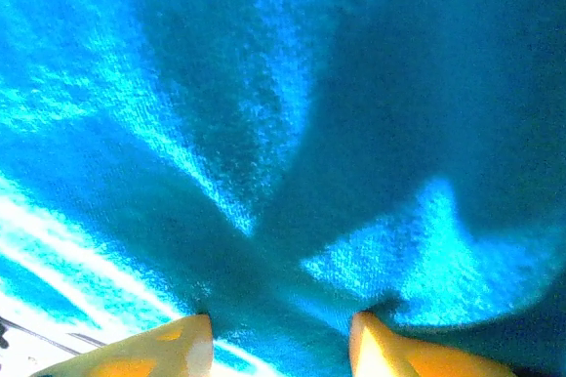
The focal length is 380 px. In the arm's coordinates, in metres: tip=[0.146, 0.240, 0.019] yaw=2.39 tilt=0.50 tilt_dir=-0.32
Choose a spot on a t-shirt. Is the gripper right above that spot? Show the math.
T-shirt: at (255, 129)
Spot straight below the gripper: (287, 322)
Gap right in the image ≈ -0.007 m
Gap up in the image ≈ 0.053 m
Image right, in the arm's axes = (cos(yaw), sin(yaw)) = (cos(2.39), sin(2.39)) = (-0.731, 0.683)
Image up, in the arm's axes = (-sin(yaw), cos(yaw)) = (-0.683, -0.731)
Move = gap right × image right + gap up × image up = -0.007 × (-0.731, 0.683) + 0.053 × (-0.683, -0.731) = (-0.031, -0.044) m
Goal = tip + move = (0.146, 0.240) + (-0.031, -0.044) = (0.115, 0.196) m
Length of the move = √((-0.031)² + (-0.044)²) = 0.054 m
Lined up (within 0.02 m)? 0.054 ≥ 0.02, so no
